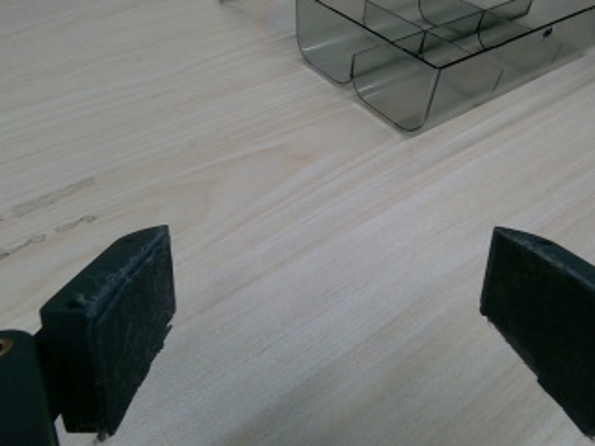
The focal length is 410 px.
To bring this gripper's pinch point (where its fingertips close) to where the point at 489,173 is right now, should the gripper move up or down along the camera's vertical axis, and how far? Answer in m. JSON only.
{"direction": "up", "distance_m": 0.034}

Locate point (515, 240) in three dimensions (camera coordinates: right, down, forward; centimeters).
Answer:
(4.7, 0.4, 8.7)

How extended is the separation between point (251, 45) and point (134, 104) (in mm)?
102

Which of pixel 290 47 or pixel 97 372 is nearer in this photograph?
pixel 97 372

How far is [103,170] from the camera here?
0.701ft

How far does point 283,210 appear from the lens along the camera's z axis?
0.20m

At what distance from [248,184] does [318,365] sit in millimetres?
99

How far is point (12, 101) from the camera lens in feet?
0.83

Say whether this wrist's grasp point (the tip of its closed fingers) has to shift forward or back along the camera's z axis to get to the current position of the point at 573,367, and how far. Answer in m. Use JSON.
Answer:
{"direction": "back", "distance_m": 0.040}

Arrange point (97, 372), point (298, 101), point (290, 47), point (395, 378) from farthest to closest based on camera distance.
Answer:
point (290, 47) > point (298, 101) > point (395, 378) > point (97, 372)

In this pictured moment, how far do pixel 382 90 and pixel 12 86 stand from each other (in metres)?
0.24

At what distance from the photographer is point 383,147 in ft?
0.75

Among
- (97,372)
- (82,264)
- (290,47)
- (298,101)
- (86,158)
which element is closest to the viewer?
(97,372)

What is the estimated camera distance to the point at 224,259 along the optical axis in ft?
0.58

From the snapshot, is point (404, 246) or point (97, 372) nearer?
point (97, 372)

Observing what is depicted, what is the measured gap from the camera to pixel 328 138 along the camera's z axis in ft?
0.76

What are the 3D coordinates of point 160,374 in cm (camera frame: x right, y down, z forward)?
(-5.0, 5.5, 14.6)

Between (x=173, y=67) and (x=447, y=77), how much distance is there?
0.18 meters

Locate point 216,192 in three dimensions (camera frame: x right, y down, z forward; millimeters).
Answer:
(-41, -16, 204)

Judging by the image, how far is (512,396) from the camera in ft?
0.47

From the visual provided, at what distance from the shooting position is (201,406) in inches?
5.48

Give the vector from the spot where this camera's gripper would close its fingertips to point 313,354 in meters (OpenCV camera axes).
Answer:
(-0.003, 0.042, 0.038)

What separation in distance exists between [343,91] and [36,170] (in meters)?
0.19

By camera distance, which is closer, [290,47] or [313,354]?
[313,354]

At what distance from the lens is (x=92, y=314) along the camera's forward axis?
62 millimetres

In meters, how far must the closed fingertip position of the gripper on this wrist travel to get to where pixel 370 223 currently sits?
0.08

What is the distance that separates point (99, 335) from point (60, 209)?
6.32 inches
